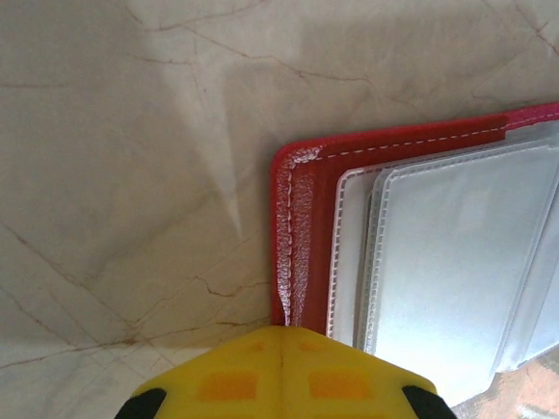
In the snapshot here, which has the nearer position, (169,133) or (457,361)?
(169,133)

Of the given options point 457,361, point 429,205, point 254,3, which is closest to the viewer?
point 254,3

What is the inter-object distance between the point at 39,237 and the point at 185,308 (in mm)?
32

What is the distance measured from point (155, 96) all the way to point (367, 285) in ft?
0.20

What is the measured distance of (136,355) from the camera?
3.17 inches

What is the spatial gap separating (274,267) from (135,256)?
0.096ft

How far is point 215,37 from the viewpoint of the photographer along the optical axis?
0.06 m

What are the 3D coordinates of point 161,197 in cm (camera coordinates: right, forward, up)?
(-2.1, 6.8, 0.2)

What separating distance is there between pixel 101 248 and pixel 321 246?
0.04m

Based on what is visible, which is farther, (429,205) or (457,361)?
(457,361)

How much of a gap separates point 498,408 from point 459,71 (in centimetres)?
16.9

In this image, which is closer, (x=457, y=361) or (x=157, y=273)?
(x=157, y=273)

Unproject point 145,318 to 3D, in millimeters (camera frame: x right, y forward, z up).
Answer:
(-28, 77, -22)

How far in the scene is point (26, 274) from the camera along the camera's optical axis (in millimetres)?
64

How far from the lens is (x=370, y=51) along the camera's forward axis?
0.237ft

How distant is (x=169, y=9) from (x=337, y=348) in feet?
0.22

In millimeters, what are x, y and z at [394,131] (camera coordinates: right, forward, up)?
(24, 79, 16)

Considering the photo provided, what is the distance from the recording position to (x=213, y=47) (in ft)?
0.20

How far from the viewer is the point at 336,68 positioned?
2.79 inches

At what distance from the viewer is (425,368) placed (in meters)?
0.11

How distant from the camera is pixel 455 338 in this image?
10.9 cm

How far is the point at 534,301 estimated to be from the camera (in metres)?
0.12

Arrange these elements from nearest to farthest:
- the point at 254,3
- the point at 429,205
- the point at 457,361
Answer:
the point at 254,3, the point at 429,205, the point at 457,361
